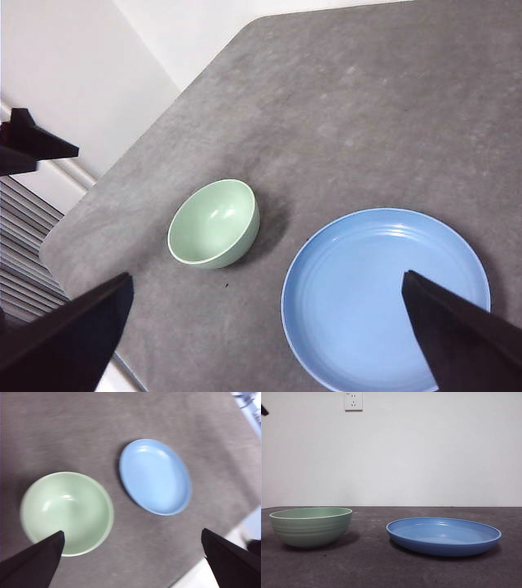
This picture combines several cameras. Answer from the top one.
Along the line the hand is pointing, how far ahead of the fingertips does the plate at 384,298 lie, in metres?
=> 0.207 metres
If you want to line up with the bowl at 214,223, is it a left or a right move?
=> Left
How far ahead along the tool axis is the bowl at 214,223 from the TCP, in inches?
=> 16.0 inches
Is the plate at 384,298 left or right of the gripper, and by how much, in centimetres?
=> Right: 11.9 centimetres
